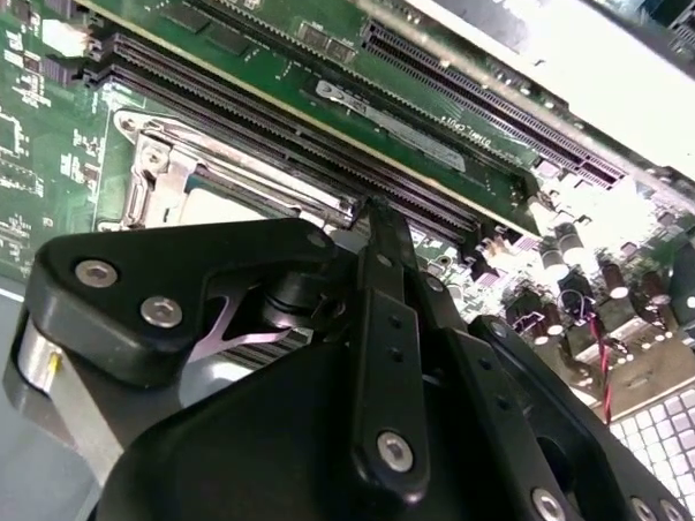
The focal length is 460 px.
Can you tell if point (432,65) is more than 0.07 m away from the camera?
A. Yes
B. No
A. Yes
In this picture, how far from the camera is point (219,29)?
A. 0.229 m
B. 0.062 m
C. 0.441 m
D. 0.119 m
D. 0.119 m
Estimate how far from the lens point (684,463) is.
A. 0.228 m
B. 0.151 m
B. 0.151 m
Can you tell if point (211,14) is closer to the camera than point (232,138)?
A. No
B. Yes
B. Yes
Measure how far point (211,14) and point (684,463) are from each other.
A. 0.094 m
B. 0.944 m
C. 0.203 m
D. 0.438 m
C. 0.203 m
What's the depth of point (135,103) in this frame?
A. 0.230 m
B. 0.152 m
B. 0.152 m
